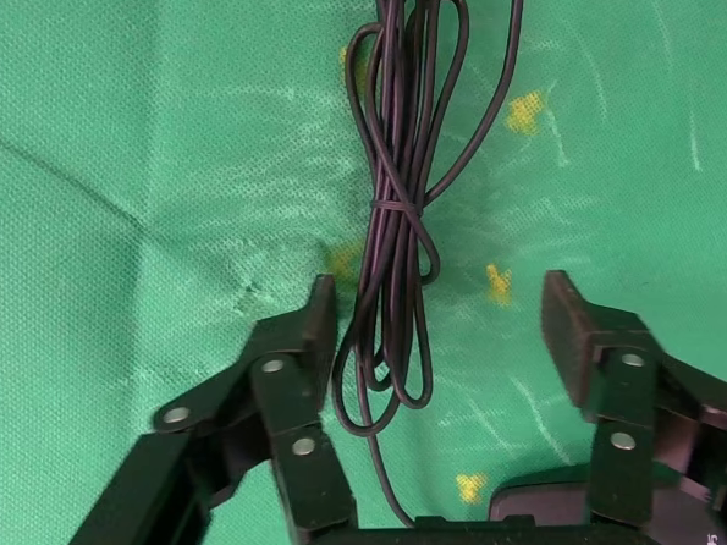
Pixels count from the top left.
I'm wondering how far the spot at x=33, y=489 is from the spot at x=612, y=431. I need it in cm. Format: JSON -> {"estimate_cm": 16.0}
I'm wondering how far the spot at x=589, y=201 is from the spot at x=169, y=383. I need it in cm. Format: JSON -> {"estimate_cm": 14.9}
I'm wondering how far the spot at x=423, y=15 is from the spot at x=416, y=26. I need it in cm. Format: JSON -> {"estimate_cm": 0.4}
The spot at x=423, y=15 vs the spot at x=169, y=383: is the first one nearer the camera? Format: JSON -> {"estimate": true}
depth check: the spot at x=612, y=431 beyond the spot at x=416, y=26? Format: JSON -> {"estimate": false}
